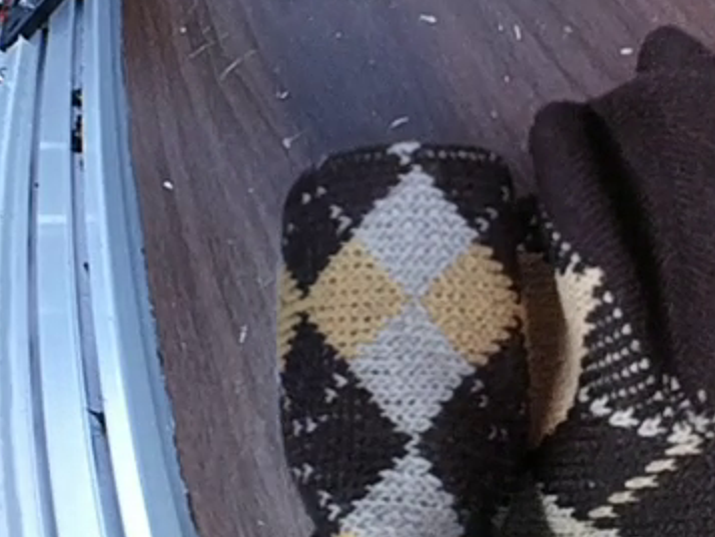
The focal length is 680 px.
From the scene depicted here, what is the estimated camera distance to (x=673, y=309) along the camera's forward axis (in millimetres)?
87

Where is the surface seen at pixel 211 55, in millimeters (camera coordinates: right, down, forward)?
(-47, -67, 207)

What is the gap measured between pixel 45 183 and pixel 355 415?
0.21 meters

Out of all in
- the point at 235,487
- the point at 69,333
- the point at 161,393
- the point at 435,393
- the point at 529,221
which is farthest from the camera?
the point at 69,333

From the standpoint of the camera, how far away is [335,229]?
0.293ft

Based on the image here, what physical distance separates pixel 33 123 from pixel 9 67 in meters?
0.09

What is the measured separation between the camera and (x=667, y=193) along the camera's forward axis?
93 millimetres

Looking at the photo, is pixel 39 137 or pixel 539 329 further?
pixel 39 137

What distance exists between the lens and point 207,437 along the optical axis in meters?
0.15

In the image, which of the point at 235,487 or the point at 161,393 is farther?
the point at 161,393

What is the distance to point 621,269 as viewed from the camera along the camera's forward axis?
0.295 ft

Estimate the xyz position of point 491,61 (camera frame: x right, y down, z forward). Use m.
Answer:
(0.029, -0.044, 0.139)

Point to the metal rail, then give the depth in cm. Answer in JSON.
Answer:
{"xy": [49, 371], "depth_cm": 19.7}

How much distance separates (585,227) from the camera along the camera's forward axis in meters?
0.09

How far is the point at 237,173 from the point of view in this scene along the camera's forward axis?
176 millimetres

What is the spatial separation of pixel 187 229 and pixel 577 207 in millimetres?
115

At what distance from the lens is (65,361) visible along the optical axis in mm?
193
